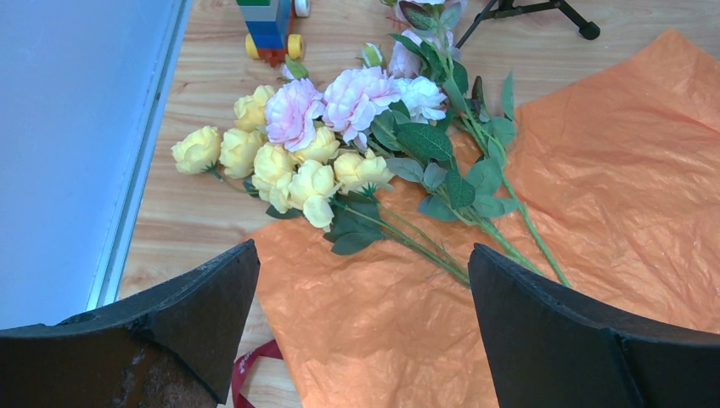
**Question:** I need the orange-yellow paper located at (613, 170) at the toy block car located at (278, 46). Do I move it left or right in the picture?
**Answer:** left

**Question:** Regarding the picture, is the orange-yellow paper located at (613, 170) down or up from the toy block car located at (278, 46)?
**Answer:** down

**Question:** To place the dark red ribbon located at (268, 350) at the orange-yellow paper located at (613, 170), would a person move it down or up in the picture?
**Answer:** up

